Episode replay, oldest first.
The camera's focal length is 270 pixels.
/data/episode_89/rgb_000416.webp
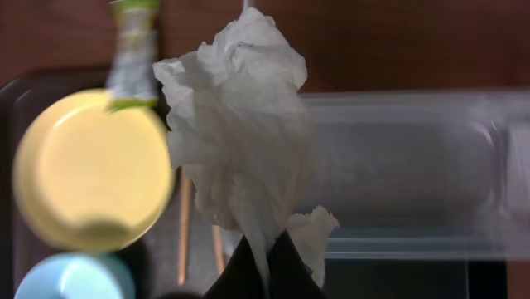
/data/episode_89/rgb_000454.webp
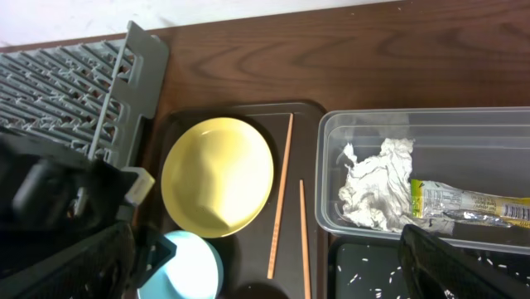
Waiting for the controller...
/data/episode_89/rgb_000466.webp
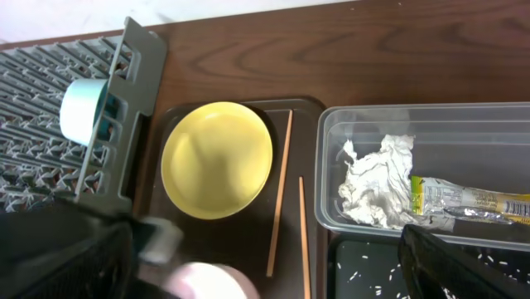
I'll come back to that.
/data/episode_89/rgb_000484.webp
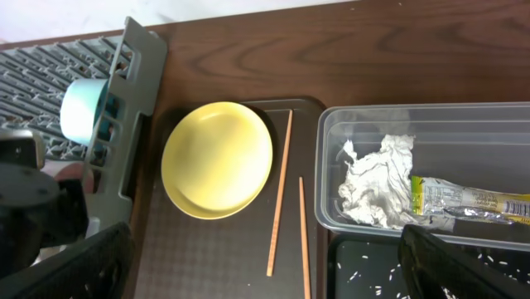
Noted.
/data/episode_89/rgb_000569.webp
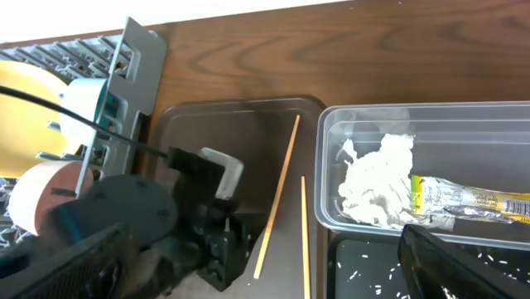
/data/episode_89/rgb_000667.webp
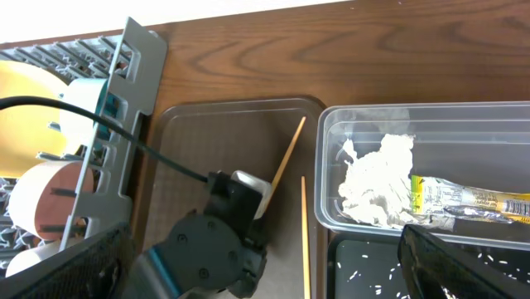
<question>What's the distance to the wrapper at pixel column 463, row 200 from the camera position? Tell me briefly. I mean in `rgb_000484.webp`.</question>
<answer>I'd say 30.0cm.</answer>
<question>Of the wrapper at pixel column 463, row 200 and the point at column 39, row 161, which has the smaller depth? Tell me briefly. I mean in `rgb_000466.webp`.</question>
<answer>It looks like the wrapper at pixel column 463, row 200 is nearer.</answer>
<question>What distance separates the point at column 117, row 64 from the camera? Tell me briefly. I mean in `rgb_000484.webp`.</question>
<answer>The depth is 43.5cm.</answer>
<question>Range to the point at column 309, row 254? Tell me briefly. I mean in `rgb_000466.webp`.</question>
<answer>Depth: 35.2cm.</answer>
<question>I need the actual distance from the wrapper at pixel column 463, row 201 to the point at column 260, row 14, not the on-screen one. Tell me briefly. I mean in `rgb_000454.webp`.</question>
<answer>~43.6cm</answer>
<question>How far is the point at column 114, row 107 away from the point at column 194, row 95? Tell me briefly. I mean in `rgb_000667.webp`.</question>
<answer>13.0cm</answer>
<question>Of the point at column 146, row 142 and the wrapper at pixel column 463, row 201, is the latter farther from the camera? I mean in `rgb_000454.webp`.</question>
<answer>No</answer>
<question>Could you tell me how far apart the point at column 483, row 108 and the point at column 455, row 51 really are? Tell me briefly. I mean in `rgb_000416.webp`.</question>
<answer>7.5cm</answer>
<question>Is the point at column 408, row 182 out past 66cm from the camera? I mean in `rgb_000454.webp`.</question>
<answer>No</answer>
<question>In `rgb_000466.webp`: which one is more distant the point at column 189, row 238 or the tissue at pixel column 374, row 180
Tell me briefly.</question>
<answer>The farther one is the point at column 189, row 238.</answer>
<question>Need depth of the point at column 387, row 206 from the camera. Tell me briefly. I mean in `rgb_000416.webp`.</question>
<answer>It's roughly 31.1cm from the lens.</answer>
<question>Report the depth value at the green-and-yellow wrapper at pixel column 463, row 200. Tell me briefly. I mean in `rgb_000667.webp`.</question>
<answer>Looks like 30.0cm.</answer>
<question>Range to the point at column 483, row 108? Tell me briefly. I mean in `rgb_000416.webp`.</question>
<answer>Looks like 31.3cm.</answer>
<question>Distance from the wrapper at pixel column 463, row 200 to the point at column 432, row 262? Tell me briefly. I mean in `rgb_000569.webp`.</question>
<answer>Approximately 28.6cm.</answer>
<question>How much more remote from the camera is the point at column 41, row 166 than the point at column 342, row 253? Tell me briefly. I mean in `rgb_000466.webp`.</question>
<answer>The point at column 41, row 166 is 16.7cm farther back.</answer>
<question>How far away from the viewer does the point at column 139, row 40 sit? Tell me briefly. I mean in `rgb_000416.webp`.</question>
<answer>It's about 30.7cm away.</answer>
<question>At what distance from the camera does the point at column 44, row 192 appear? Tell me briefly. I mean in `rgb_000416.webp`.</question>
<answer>Somewhere near 32.0cm.</answer>
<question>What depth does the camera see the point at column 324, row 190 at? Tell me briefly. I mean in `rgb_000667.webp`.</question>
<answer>Roughly 27.5cm from the viewpoint.</answer>
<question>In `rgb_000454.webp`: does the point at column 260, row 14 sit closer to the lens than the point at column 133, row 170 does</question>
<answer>No</answer>
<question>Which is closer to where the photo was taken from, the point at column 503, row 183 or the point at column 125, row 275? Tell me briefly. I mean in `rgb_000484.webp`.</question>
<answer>the point at column 125, row 275</answer>
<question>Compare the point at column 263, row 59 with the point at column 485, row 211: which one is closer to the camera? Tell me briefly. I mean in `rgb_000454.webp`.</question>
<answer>The point at column 485, row 211 is closer to the camera.</answer>
